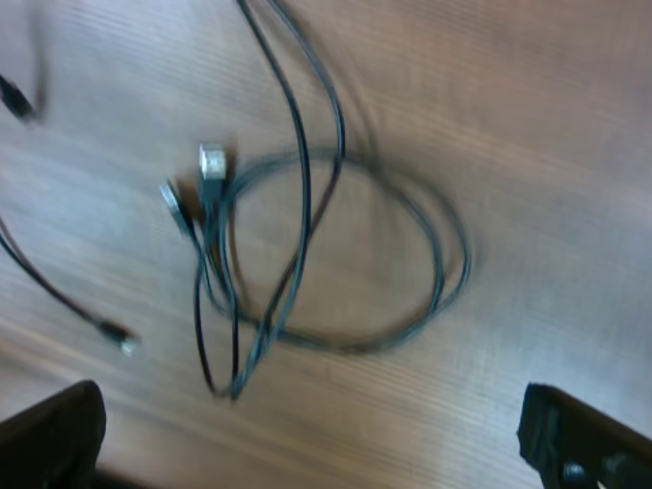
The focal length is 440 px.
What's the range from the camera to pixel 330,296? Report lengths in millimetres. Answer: 259 millimetres
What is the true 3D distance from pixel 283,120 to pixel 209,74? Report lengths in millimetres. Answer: 43 millimetres
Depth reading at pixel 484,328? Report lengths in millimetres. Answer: 249 millimetres
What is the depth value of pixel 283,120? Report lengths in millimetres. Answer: 221 millimetres
